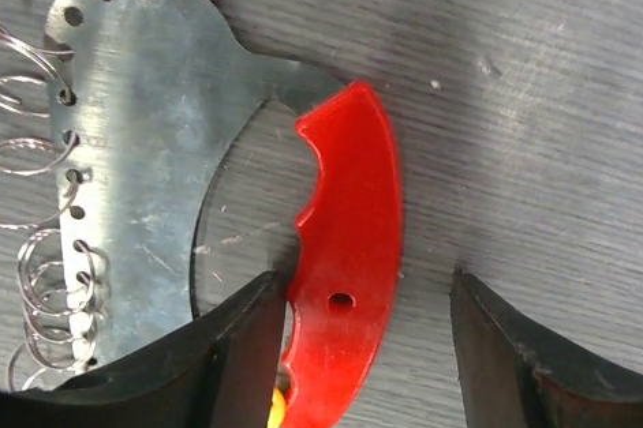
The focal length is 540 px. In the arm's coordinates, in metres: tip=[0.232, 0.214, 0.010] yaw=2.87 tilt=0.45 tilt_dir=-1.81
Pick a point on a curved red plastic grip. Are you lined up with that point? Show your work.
Curved red plastic grip: at (350, 226)
Going straight down, the gripper lands at: (367, 284)
Offset right in the image ≈ -0.004 m
Offset up in the image ≈ 0.021 m
Image right, in the arm's axes = (cos(yaw), sin(yaw)) = (cos(2.87), sin(2.87)) = (-0.963, 0.268)
Image up, in the arm's axes = (-sin(yaw), cos(yaw)) = (-0.268, -0.963)
Move = offset right · image right + offset up · image up = -0.004 · (-0.963, 0.268) + 0.021 · (-0.268, -0.963) = (-0.002, -0.021) m
Goal = tip + move = (0.232, 0.214) + (-0.002, -0.021) = (0.230, 0.193) m
Length of the move = √((-0.002)² + (-0.021)²) = 0.021 m
Lined up (within 0.02 m)? 0.021 ≥ 0.02, so no
